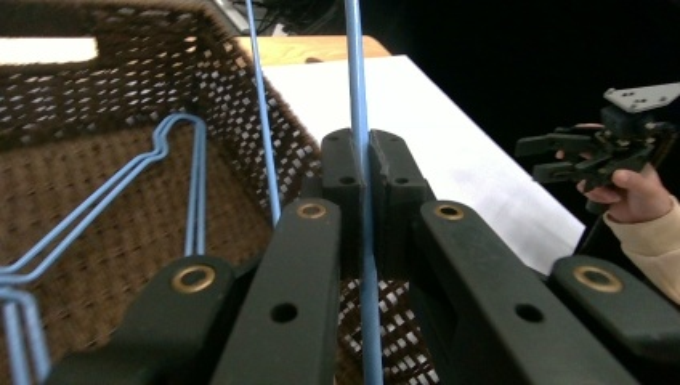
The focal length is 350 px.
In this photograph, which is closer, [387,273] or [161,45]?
[387,273]

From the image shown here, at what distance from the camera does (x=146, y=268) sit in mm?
266

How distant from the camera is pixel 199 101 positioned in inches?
14.29

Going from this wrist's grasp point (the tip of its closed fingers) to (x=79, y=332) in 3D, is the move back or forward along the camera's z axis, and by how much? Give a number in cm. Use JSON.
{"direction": "forward", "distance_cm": 11.6}

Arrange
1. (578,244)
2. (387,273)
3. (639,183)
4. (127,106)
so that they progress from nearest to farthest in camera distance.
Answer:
(387,273) < (127,106) < (639,183) < (578,244)

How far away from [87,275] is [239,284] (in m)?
0.243

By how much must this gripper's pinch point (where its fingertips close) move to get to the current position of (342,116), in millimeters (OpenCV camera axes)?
(-1, -108, 408)

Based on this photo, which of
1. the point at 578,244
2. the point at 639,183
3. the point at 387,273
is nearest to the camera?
the point at 387,273

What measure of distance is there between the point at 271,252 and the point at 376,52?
78.0 cm

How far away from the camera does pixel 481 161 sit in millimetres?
624

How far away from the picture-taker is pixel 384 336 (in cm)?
26.4

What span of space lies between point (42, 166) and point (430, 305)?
330mm

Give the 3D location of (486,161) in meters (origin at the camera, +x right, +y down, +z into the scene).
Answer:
(0.267, -0.057, 0.632)

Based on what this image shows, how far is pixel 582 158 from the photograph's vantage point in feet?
1.493

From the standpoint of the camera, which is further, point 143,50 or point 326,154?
point 143,50

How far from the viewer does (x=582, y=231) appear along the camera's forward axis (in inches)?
24.67

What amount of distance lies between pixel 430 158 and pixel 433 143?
0.145 feet

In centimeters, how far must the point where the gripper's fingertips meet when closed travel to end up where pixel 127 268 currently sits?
23.2

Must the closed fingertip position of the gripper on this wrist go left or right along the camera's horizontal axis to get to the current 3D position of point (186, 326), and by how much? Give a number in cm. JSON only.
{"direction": "left", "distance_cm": 2.8}

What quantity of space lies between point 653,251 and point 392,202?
533 mm

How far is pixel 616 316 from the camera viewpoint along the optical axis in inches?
2.09

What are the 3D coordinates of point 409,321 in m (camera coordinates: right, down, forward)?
(0.048, 0.090, 0.241)

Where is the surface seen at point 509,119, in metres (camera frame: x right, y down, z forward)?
(0.516, -0.223, 1.058)

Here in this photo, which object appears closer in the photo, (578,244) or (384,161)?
(384,161)

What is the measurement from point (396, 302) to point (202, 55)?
0.283 m

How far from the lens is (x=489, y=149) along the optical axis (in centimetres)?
66.9

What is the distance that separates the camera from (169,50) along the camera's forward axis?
0.316 m
